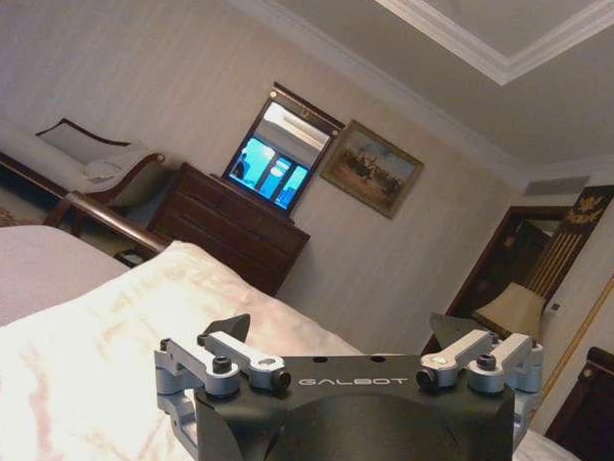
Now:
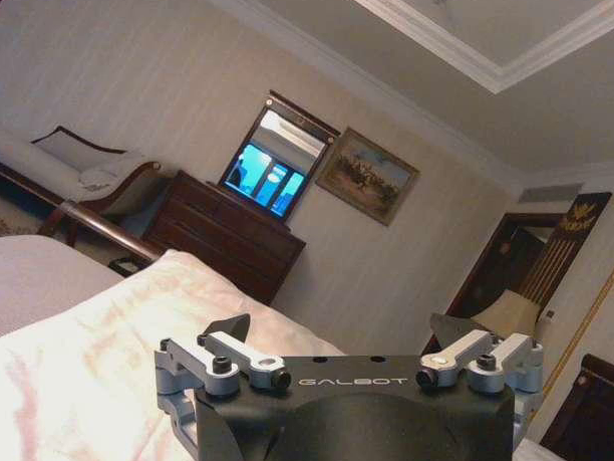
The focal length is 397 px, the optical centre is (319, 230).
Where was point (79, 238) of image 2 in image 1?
[85, 229]
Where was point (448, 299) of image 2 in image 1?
[454, 292]
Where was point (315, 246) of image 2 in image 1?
[319, 239]
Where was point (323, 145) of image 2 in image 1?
[327, 138]
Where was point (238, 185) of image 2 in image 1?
[241, 178]
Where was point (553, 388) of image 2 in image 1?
[558, 380]
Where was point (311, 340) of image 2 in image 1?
[317, 332]
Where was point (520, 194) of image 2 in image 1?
[525, 187]
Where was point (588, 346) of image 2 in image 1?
[594, 338]
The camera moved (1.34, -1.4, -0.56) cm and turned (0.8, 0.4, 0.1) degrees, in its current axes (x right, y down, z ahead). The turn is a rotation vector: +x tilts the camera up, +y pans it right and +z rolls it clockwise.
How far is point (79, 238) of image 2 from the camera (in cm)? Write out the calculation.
Same point in image 1: (85, 229)
Lens distortion: small
With the camera's turn undone = (85, 229) rotated by (-0.8, -0.4, -0.1) degrees = (81, 235)
Parallax in y = 235 - 238 = -3 px, too small to triangulate
Estimated depth ≈ 329.4 cm
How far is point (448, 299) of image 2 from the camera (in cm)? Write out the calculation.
Same point in image 1: (454, 292)
Lens distortion: small
With the camera's turn undone = (454, 292) rotated by (-0.8, -0.4, -0.1) degrees = (451, 297)
Parallax in x = 451 - 448 = 3 px, too small to triangulate
Estimated depth ≈ 385.8 cm
